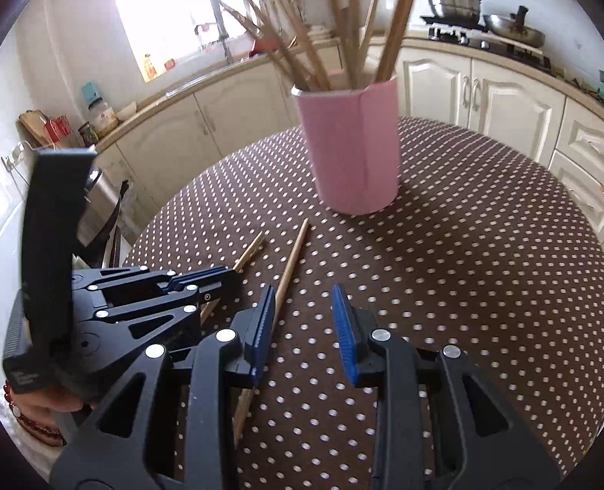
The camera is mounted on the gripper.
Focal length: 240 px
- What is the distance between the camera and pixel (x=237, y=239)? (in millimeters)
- That's 222 millimeters.
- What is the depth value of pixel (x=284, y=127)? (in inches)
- Roughly 46.9 inches.
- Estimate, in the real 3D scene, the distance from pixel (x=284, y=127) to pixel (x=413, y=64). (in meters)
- approx 0.759 meters
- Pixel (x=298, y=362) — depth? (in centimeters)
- Around 13.9 centimeters.
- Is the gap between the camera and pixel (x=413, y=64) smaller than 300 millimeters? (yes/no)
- no
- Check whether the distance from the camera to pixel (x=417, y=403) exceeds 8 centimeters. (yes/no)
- no
